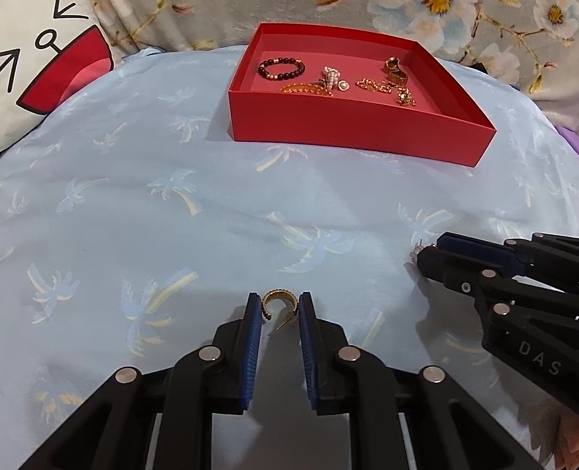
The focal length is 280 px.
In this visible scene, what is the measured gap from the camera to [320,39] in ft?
1.099

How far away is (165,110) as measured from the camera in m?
0.263

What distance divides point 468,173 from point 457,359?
183mm

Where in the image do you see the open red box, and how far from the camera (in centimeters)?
(351, 134), 21.4 centimeters

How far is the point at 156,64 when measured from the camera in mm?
321

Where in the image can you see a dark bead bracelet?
(280, 70)

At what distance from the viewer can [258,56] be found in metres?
0.316

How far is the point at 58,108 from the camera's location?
269 millimetres

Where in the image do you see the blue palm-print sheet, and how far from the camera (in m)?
[187,205], 0.172 m

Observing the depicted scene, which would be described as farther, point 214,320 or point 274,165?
point 274,165

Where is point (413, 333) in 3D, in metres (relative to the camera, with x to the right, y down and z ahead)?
(0.065, 0.051, 0.128)

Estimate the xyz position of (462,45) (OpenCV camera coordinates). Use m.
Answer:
(0.360, -0.382, 0.385)

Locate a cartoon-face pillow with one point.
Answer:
[21, 70]

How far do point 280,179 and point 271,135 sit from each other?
5.0 cm

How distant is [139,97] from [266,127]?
0.205 m

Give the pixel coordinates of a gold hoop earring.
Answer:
(274, 294)

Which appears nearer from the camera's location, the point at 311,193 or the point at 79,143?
the point at 311,193

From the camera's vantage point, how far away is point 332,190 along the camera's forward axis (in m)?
0.191

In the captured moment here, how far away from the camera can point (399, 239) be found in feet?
0.545

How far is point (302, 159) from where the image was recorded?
21.2cm

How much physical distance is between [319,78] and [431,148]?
157 mm

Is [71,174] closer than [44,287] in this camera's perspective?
No
